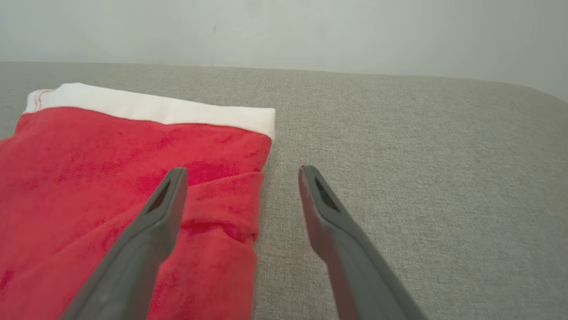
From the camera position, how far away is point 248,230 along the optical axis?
14.3 centimetres

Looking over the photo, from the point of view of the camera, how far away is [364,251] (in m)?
0.077

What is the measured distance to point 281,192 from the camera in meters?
0.201

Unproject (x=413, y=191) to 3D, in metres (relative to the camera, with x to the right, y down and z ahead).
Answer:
(0.093, 0.022, 0.212)

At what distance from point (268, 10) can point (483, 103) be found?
12.88 inches

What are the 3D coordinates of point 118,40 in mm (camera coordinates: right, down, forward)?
(-311, -225, 496)

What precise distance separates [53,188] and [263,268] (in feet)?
0.412

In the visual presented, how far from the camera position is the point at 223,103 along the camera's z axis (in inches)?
10.99

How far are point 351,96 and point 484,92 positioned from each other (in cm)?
15.3

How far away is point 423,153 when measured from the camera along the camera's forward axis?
243mm

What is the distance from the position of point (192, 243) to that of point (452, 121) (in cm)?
26.4

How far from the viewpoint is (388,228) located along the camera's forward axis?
18.8 centimetres

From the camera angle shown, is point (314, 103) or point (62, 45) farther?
point (62, 45)

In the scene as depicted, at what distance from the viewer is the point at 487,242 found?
187 mm

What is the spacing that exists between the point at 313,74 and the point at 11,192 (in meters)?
0.318

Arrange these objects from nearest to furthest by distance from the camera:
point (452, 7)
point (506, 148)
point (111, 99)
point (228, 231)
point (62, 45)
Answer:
point (228, 231) < point (111, 99) < point (506, 148) < point (452, 7) < point (62, 45)

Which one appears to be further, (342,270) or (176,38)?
(176,38)

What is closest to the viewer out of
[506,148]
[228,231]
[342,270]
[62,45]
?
[342,270]

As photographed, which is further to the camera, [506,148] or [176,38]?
[176,38]

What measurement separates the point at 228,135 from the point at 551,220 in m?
0.228

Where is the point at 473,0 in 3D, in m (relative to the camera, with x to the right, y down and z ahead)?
(0.273, -0.230, 0.428)

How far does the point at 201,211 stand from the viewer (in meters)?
0.136

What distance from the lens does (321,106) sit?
0.289 meters
